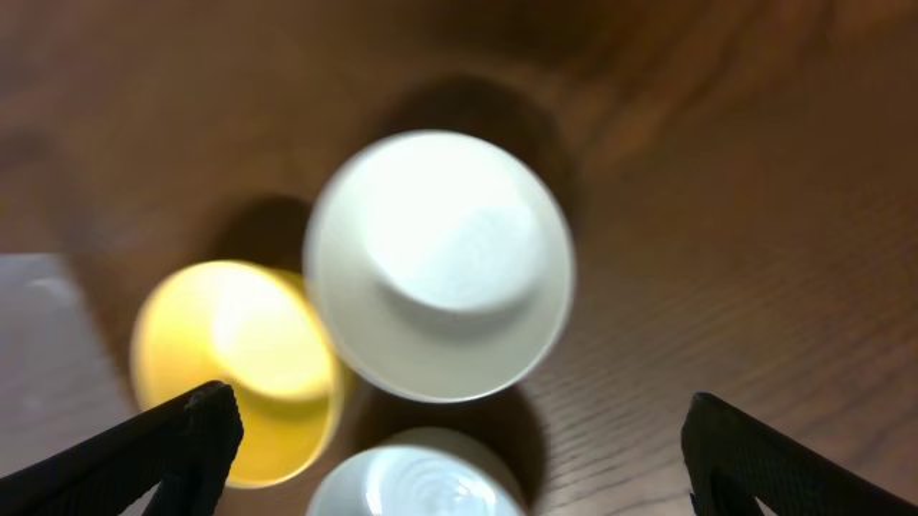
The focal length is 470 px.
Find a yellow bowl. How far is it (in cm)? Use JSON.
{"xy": [227, 327], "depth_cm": 27.9}
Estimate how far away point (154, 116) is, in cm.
27.7
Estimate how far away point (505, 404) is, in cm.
24.5
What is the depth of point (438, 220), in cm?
24.0
